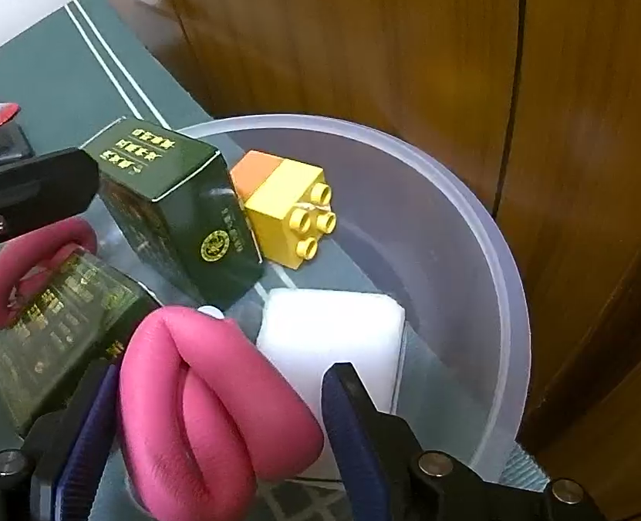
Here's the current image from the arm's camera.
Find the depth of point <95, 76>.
34.7 centimetres
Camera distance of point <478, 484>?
7.5 centimetres
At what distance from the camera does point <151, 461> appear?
8.8 centimetres
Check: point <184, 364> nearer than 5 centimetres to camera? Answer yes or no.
no
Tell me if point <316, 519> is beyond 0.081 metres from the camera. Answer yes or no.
yes
